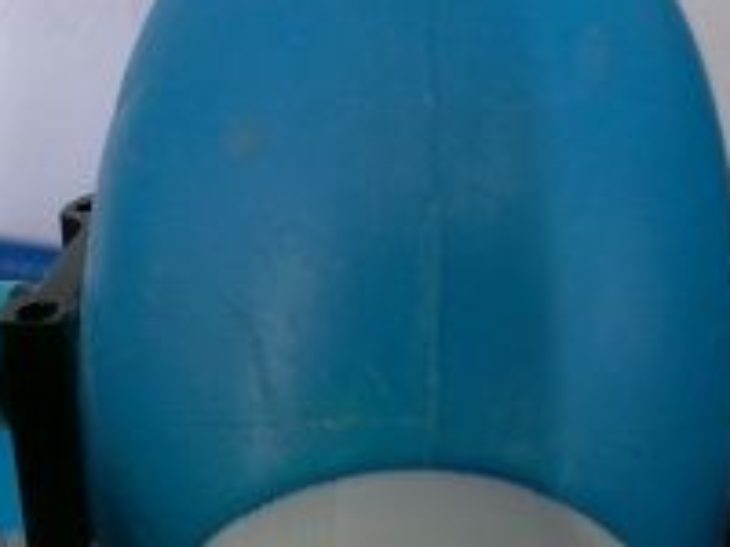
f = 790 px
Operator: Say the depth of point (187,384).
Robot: approx. 2.6 inches
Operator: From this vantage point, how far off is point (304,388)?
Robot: approx. 2.6 inches
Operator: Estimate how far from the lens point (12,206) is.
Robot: approx. 12.3 inches
